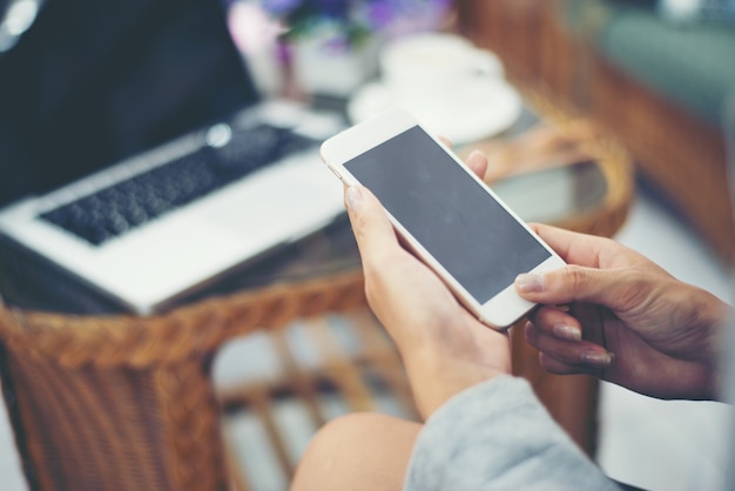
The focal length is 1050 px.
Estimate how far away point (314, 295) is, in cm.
67.6
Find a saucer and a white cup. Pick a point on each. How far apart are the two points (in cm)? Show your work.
Saucer: at (445, 116), depth ≈ 83.6 cm
White cup: at (435, 71), depth ≈ 82.7 cm
Gap across the image ≈ 3.6 cm
Depth gap = 83.6 - 82.7 = 0.9 cm
Distance = √(gap across the image² + depth gap²) = √(3.6² + 0.9²) = 3.7 cm
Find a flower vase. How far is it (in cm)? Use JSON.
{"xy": [331, 66], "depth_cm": 91.0}
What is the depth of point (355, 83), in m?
0.916
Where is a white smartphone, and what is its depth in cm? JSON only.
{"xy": [443, 214], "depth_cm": 58.0}
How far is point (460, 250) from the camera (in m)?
0.572
